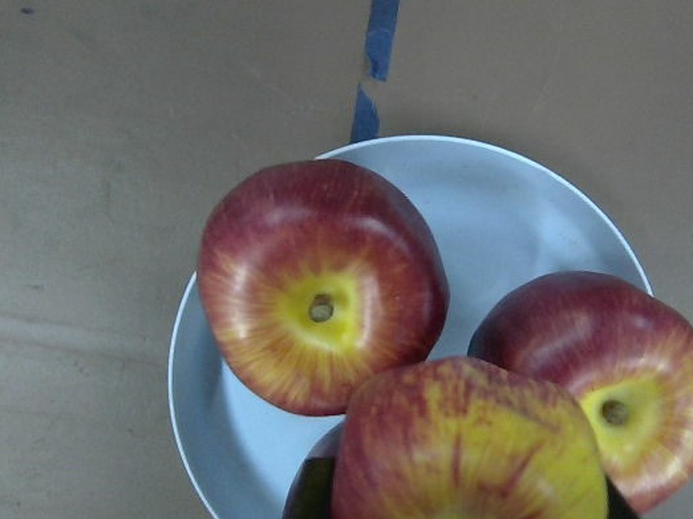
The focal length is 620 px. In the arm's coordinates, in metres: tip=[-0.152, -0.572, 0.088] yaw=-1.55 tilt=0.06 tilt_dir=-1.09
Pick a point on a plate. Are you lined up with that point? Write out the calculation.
Plate: pixel (509, 222)
Going straight down, the gripper lands at: (449, 489)
Offset right in the image: about 0.033 m
Offset up in the image: about 0.068 m
Image right, in the arm's axes = (cos(yaw), sin(yaw)) = (cos(-1.55), sin(-1.55)) = (0.021, -1.000)
Image up, in the arm's axes = (-sin(yaw), cos(yaw)) = (1.000, 0.021)
Move = offset right * image right + offset up * image up = 0.033 * (0.021, -1.000) + 0.068 * (1.000, 0.021) = (0.069, -0.032) m
Goal = tip + move = (-0.152, -0.572) + (0.069, -0.032) = (-0.083, -0.604) m
Distance to move = sqrt(0.069^2 + (-0.032)^2) = 0.076 m
Lined up (within 0.02 m)? 0.076 >= 0.02, so no
